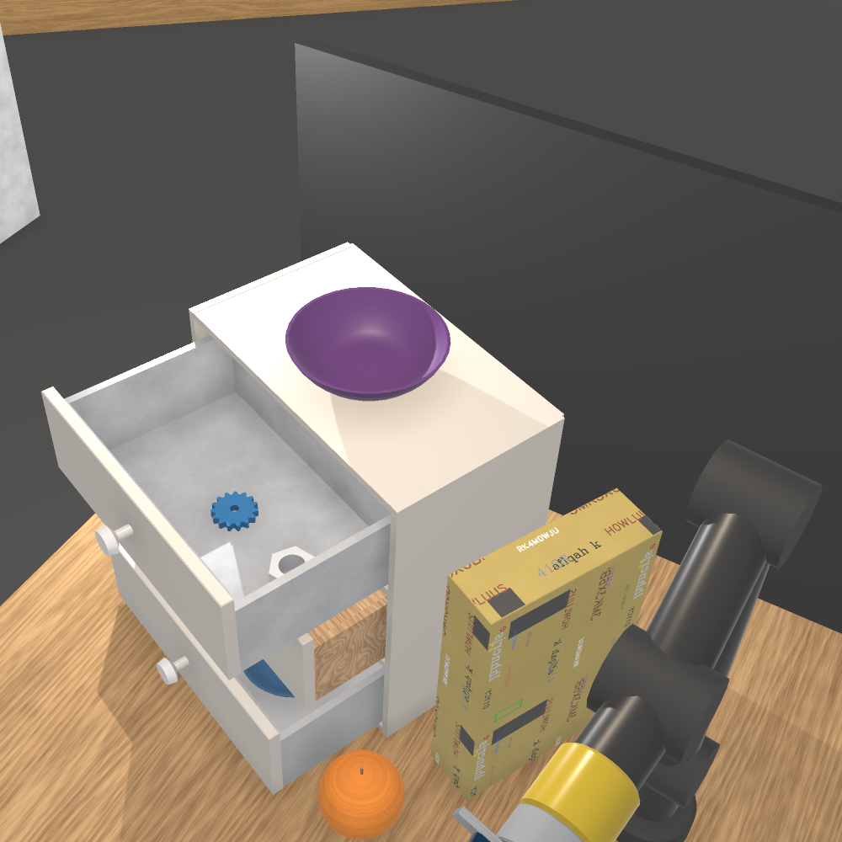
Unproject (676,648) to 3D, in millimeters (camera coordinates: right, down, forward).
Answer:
(173, 154, 819)

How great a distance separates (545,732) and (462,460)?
0.330 m

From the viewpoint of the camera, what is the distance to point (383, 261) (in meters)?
1.631

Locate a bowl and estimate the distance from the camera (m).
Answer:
[367,343], 1.156 m

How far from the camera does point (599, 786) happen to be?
2.513 ft

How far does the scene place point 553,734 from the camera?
122.7 centimetres

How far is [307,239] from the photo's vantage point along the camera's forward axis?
167.7 cm

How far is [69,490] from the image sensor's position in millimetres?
2487

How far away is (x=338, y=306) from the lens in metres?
1.156

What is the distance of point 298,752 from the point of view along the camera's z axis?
1173 millimetres

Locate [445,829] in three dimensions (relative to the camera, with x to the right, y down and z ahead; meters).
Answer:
(0.024, 0.398, 1.179)

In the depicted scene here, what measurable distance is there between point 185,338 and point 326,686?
183.2cm

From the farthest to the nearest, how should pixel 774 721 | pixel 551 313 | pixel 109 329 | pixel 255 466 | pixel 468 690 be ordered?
pixel 109 329, pixel 551 313, pixel 774 721, pixel 255 466, pixel 468 690

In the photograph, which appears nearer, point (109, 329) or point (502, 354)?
point (502, 354)

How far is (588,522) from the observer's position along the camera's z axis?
1084 mm

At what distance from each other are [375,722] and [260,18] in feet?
10.783

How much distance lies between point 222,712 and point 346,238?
69.6 cm

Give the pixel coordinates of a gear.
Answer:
[238,517]

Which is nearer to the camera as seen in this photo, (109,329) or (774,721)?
(774,721)
